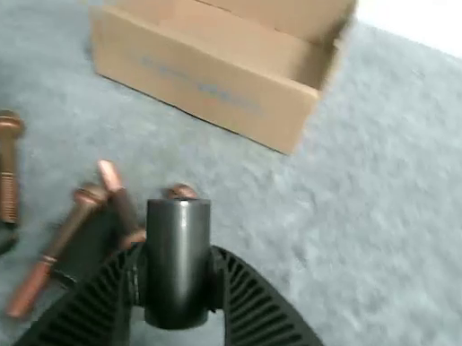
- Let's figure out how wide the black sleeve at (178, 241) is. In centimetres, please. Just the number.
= 1.8
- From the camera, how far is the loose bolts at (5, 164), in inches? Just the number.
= 8.7
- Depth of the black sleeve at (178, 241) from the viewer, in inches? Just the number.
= 4.6
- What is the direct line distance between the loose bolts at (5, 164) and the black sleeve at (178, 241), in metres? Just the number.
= 0.147
